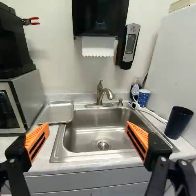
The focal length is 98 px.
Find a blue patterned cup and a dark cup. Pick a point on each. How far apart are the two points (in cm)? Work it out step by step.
Blue patterned cup: pixel (144, 99), depth: about 80.3 cm
Dark cup: pixel (177, 123), depth: about 49.1 cm
Difference across the image: about 13.3 cm
Depth difference = 80.3 - 49.1 = 31.2 cm
Distance = sqrt(difference across the image^2 + depth difference^2) = sqrt(13.3^2 + 31.2^2) = 33.9 cm
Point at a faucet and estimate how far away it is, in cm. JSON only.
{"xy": [102, 94], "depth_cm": 76.2}
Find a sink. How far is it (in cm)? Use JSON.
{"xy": [94, 153], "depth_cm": 46.8}
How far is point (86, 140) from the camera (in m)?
0.80
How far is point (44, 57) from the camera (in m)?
0.76
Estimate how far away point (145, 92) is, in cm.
78.0
